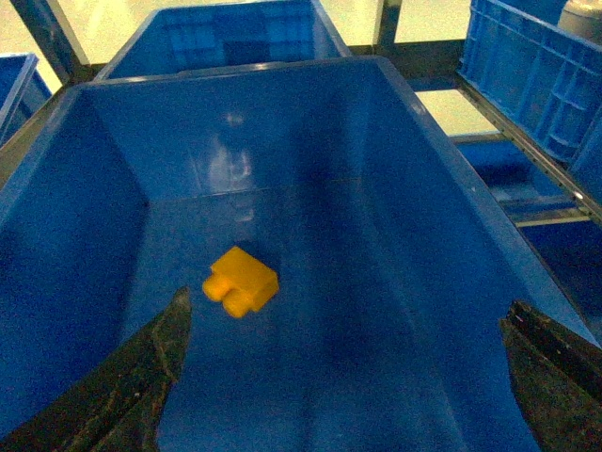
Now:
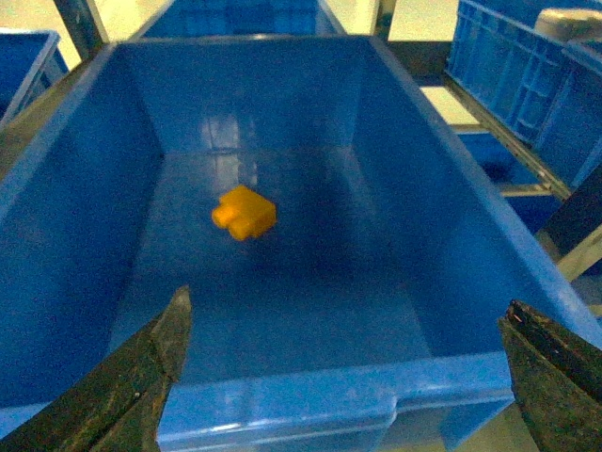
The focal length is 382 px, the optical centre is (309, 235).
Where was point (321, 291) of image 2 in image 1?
[335, 383]
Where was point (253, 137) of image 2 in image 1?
[249, 176]
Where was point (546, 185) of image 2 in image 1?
[585, 210]
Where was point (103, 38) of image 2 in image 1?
[82, 60]
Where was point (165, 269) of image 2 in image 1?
hidden
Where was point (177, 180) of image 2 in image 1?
[164, 234]
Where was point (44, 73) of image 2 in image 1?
[23, 101]
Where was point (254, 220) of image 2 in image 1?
[252, 294]
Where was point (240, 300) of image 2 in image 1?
[239, 400]
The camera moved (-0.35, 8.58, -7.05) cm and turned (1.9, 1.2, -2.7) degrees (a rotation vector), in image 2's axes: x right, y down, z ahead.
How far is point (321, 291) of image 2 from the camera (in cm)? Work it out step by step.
Match in image 1: (335, 383)
Lens distortion: small
Corrected for the turn = (335, 383) rotated by (-1.9, -1.2, 2.7) degrees = (320, 398)
Parallax in y = 398 - 291 = 107 px
Pixels from centre = 398 - 235 = 163 px
Depth = (focal length * move down - pixels from centre * move ahead) / parallax = (382 * 8.58 - 163 * (-7.05)) / 107 = (3277.56 - (-1149.15)) / 107 = 4426.71 / 107 = 41.4 cm
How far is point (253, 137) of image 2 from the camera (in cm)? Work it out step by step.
Match in image 1: (249, 176)
Lens distortion: small
Corrected for the turn = (249, 176) rotated by (-1.9, -1.2, 2.7) degrees = (244, 186)
Parallax in y = 186 - 137 = 49 px
Pixels from centre = 186 - 235 = -49 px
Depth = (focal length * move down - pixels from centre * move ahead) / parallax = (382 * 8.58 - (-49) * (-7.05)) / 49 = (3277.56 - 345.45) / 49 = 2932.11 / 49 = 59.8 cm
